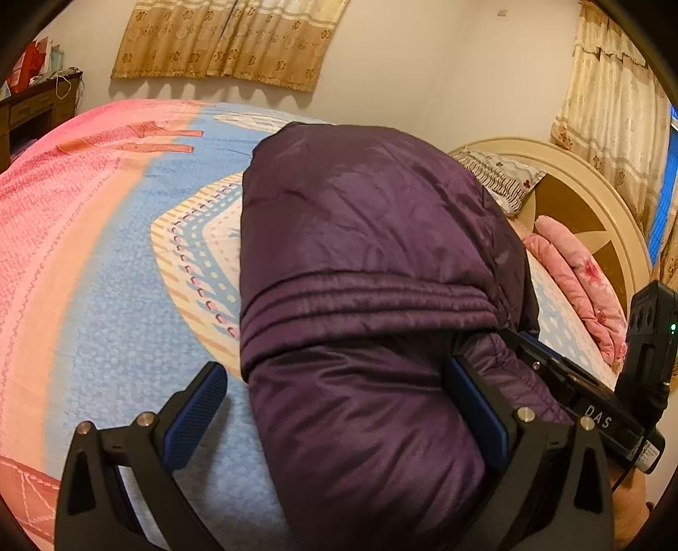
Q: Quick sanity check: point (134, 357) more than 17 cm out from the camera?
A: nope
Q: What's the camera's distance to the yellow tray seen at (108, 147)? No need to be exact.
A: I don't see the yellow tray anywhere in the frame.
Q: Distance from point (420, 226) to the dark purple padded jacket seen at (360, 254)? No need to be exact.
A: 4 cm
